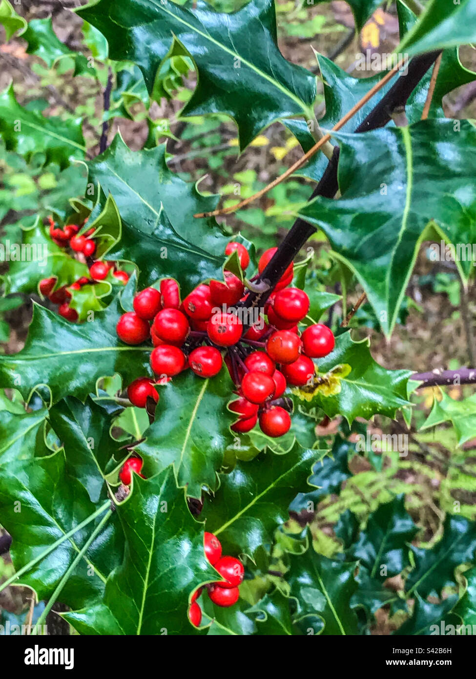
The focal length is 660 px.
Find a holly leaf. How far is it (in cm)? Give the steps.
Position in the image: (152, 565)
Endpoints: (129, 634), (171, 468)
Span in pixels = sqrt((171 - 129)^2 + (634 - 468)^2) = 171 px
Actual span ≈ 4.3 cm
Depth = focal length * actual span / span in pixels = 660 * 4.3 / 171 = 16.6 cm
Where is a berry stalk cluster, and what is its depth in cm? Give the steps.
Position in the image: (228, 342)
Endpoints: (120, 320), (326, 354)
Span in pixels = sqrt((326 - 120)^2 + (354 - 320)^2) = 209 px
Actual span ≈ 5.9 cm
Depth = focal length * actual span / span in pixels = 660 * 5.9 / 209 = 18.6 cm
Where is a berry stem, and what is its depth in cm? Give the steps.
Position in the image: (331, 177)
Endpoints: (243, 330), (437, 51)
Span in pixels = sqrt((437 - 243)^2 + (330 - 51)^2) = 340 px
Actual span ≈ 8.0 cm
Depth = focal length * actual span / span in pixels = 660 * 8.0 / 340 = 15.5 cm
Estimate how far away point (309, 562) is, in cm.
25.7
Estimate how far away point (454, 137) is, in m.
0.134
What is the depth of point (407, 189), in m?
0.132
